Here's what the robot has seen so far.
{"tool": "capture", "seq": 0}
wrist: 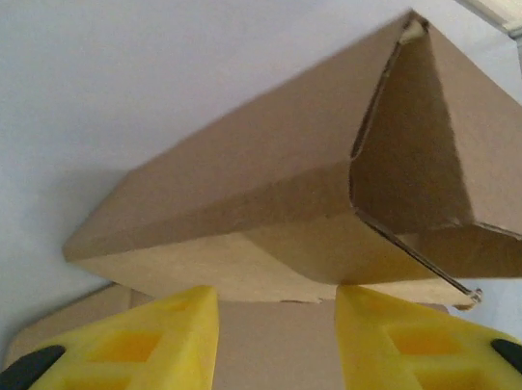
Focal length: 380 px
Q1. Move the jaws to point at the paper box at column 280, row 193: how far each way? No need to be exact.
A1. 0 millimetres to the right and 36 millimetres up

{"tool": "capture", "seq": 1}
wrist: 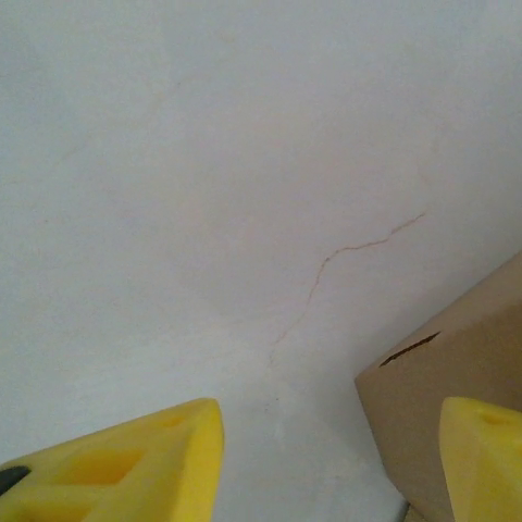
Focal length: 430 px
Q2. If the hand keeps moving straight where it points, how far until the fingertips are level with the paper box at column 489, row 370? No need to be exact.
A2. 17 millimetres

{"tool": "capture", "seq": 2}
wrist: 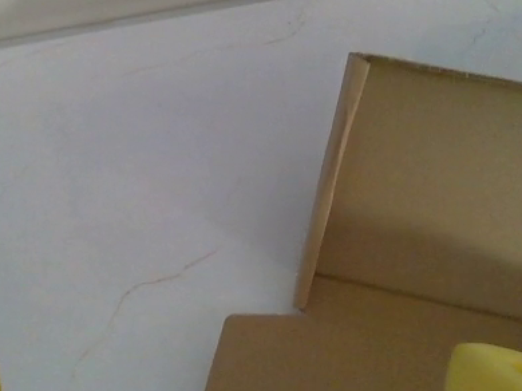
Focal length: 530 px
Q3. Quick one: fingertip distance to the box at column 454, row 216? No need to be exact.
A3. 271 millimetres

